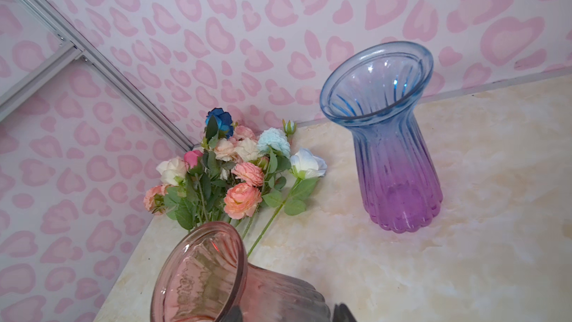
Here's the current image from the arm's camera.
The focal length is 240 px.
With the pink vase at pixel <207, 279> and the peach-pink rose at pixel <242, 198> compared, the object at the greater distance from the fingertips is the peach-pink rose.
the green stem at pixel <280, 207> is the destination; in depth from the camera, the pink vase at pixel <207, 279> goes farther
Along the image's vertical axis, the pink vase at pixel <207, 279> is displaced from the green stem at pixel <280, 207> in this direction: down.
